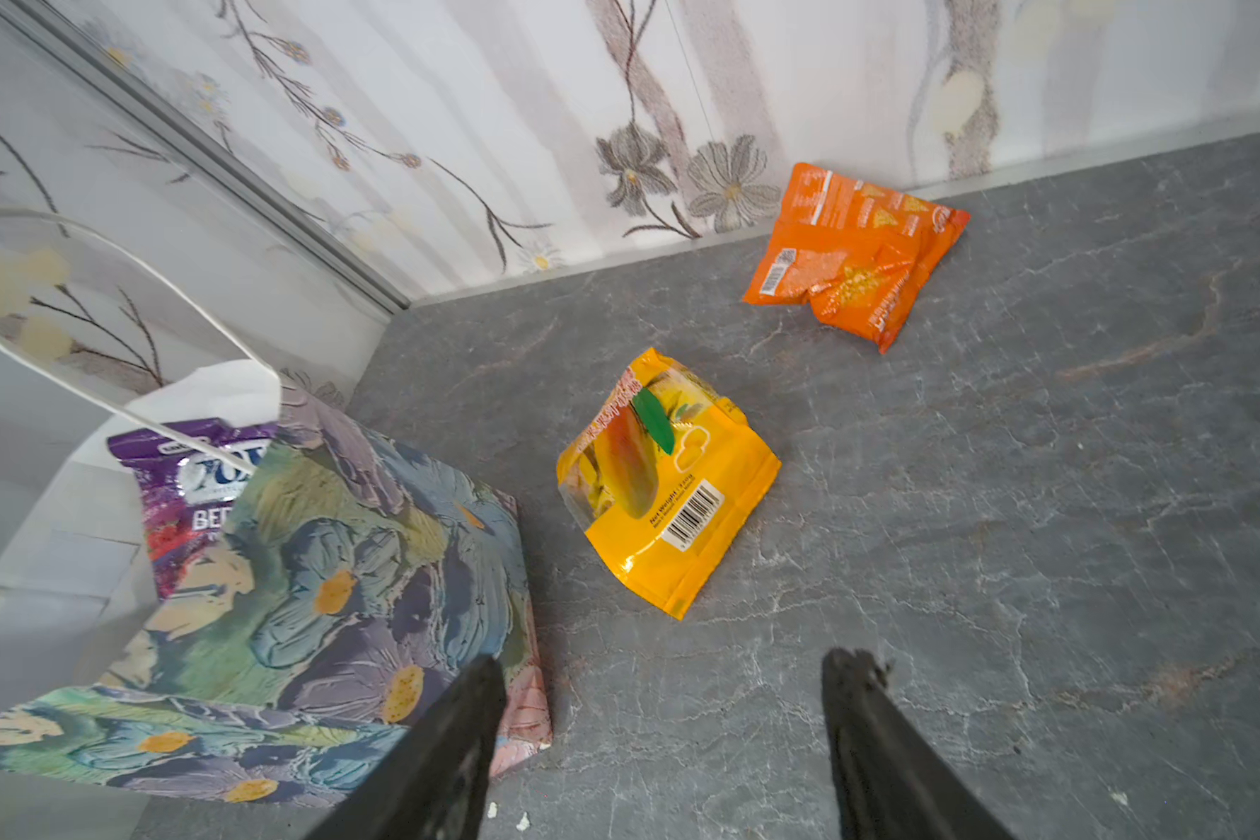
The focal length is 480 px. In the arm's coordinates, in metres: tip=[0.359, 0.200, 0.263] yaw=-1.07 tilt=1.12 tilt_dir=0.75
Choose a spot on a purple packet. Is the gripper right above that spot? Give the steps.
Purple packet: pixel (188, 485)
Where the gripper would land: (846, 736)
Error right in the picture ≈ -0.324 m
Error up in the picture ≈ 0.114 m
Picture right, in the arm's axes = (cos(yaw), sin(yaw)) = (cos(-1.07), sin(-1.07)) = (0.480, -0.877)
Picture up, in the arm's axes = (-sin(yaw), cos(yaw)) = (0.877, 0.480)
Move = error right · picture right + error up · picture up = -0.324 · (0.480, -0.877) + 0.114 · (0.877, 0.480) = (-0.056, 0.339) m
Target = tip + move = (0.359, 0.200) + (-0.056, 0.339) = (0.303, 0.539) m
Length of the move = √((-0.056)² + 0.339²) = 0.344 m
Lined up (within 0.02 m)? 0.344 ≥ 0.02, so no
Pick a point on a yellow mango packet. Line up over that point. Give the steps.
Yellow mango packet: pixel (669, 470)
Where the gripper would land: (846, 736)
Error right in the picture ≈ -0.082 m
Error up in the picture ≈ 0.151 m
Picture right, in the arm's axes = (cos(yaw), sin(yaw)) = (cos(-1.07), sin(-1.07)) = (0.480, -0.877)
Picture up, in the arm's axes = (-sin(yaw), cos(yaw)) = (0.877, 0.480)
Move = error right · picture right + error up · picture up = -0.082 · (0.480, -0.877) + 0.151 · (0.877, 0.480) = (0.093, 0.144) m
Target = tip + move = (0.359, 0.200) + (0.093, 0.144) = (0.452, 0.344) m
Length of the move = √(0.093² + 0.144²) = 0.171 m
Lined up before moving (within 0.02 m)? 0.171 ≥ 0.02, so no
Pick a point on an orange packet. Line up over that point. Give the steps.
Orange packet: pixel (858, 245)
Where the gripper would land: (846, 736)
Error right in the picture ≈ 0.080 m
Error up in the picture ≈ 0.306 m
Picture right, in the arm's axes = (cos(yaw), sin(yaw)) = (cos(-1.07), sin(-1.07)) = (0.480, -0.877)
Picture up, in the arm's axes = (-sin(yaw), cos(yaw)) = (0.877, 0.480)
Move = error right · picture right + error up · picture up = 0.080 · (0.480, -0.877) + 0.306 · (0.877, 0.480) = (0.307, 0.077) m
Target = tip + move = (0.359, 0.200) + (0.307, 0.077) = (0.666, 0.277) m
Length of the move = √(0.307² + 0.077²) = 0.317 m
Lined up before moving (within 0.02 m)? 0.317 ≥ 0.02, so no
